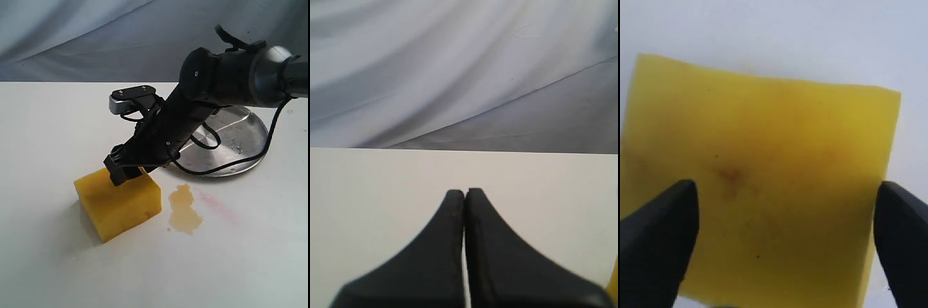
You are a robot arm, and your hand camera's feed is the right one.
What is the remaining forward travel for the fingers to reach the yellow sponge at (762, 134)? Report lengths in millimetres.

25 millimetres

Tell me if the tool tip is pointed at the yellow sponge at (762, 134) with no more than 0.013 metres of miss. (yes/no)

no

